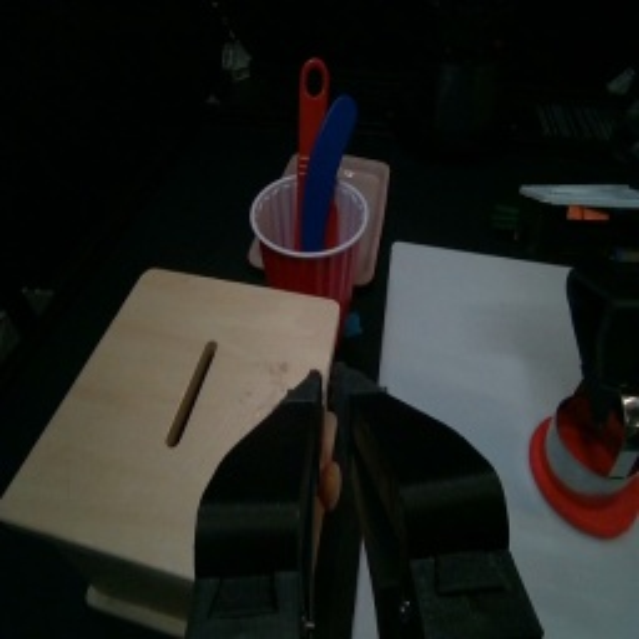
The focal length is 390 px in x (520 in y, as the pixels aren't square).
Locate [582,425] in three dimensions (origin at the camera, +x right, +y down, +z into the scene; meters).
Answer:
(0.186, 0.056, 0.273)

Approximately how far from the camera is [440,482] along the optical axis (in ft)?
0.240

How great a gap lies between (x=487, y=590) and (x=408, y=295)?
0.347 m

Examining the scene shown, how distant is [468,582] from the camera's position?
6.8cm

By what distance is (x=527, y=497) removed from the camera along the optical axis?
0.287m

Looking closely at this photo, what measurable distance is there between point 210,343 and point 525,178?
1.626 feet

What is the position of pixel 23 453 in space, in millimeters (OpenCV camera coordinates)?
(-248, 83, 324)

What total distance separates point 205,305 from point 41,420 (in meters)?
0.194

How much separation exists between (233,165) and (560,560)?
52.2 centimetres

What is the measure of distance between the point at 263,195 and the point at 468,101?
410 mm

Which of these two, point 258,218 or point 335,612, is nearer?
point 335,612

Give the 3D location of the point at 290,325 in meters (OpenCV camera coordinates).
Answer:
(-0.019, 0.002, 0.262)

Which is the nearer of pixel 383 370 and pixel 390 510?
pixel 390 510

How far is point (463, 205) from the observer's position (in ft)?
1.680

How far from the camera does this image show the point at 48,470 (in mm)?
209

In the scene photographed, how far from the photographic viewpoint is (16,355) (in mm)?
381

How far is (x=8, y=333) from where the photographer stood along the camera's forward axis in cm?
38.7

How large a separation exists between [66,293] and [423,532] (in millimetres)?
470

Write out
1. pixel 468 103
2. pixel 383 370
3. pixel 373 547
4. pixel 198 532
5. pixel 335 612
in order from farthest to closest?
pixel 468 103 > pixel 383 370 > pixel 335 612 > pixel 373 547 > pixel 198 532

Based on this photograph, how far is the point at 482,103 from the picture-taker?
2.005 ft

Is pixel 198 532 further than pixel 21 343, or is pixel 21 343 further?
pixel 21 343

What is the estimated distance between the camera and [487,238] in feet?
1.537

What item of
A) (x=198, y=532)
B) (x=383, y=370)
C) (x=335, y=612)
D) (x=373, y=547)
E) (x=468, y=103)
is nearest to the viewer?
(x=198, y=532)
